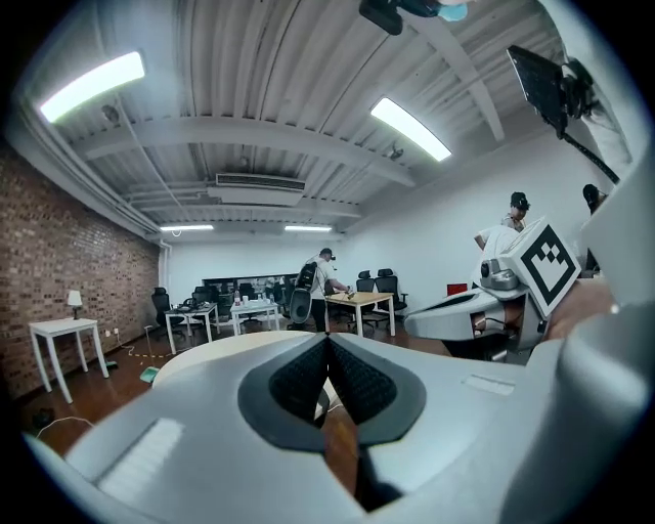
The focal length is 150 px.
camera range to the surface at (x=404, y=298) (m): 2.96
nearest to cam (the surface at (x=430, y=256)|the surface at (x=339, y=329)): surface at (x=430, y=256)
distance from the surface at (x=430, y=256) to the surface at (x=456, y=154) (m): 1.88
the surface at (x=207, y=248)/the surface at (x=423, y=209) farther from lens: surface at (x=207, y=248)
lens-to-surface at (x=456, y=154) distance (m): 1.79
the surface at (x=207, y=248) distance from the surface at (x=339, y=329) (m): 4.25
viewer distance to the surface at (x=428, y=225) (m): 2.58
